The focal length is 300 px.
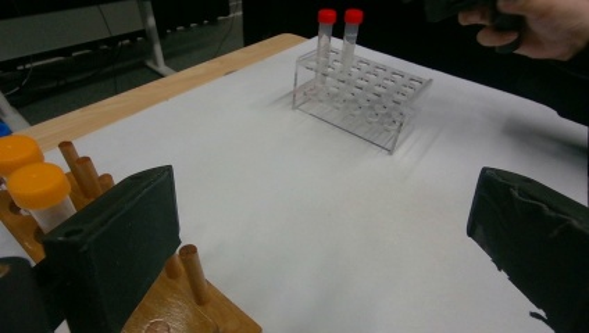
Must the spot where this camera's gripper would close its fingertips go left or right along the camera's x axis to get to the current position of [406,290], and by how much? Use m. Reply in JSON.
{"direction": "right", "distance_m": 0.080}

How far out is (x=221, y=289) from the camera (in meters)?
0.231

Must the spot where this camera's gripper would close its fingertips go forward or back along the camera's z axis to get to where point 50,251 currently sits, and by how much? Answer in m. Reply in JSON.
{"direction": "back", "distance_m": 0.060}

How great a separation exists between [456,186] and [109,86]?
1814mm

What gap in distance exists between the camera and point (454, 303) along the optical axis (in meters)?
0.235

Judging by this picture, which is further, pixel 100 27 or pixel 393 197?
pixel 100 27

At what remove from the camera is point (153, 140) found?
1.175ft

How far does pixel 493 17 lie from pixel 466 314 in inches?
11.55

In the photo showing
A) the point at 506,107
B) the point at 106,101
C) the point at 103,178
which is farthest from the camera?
the point at 506,107

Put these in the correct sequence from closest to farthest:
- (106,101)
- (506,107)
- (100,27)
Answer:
(106,101)
(506,107)
(100,27)

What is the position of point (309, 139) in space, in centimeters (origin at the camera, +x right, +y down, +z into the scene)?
(1.8, -3.5, 38.2)

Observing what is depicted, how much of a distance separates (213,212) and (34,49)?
5.352 feet

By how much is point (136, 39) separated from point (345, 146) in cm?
221.0

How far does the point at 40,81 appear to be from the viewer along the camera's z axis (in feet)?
5.317

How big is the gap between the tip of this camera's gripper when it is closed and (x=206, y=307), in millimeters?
147

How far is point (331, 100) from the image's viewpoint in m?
0.406

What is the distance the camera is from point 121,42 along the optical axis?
2002 mm

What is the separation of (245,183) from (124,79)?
1.730 meters

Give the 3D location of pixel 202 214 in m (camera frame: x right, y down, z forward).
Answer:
(-0.087, 0.044, 0.283)

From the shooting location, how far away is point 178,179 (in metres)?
0.314

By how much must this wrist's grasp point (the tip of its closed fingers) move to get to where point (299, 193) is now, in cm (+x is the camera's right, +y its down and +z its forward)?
(-0.5, 2.0, 19.8)

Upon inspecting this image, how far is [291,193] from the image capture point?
1.020 feet

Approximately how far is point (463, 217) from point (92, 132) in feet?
1.490

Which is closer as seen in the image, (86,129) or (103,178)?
(103,178)

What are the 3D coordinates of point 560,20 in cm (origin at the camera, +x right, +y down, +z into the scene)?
(25.5, -14.1, 28.8)

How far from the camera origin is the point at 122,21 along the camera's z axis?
1.552 metres

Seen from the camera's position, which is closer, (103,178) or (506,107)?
(103,178)
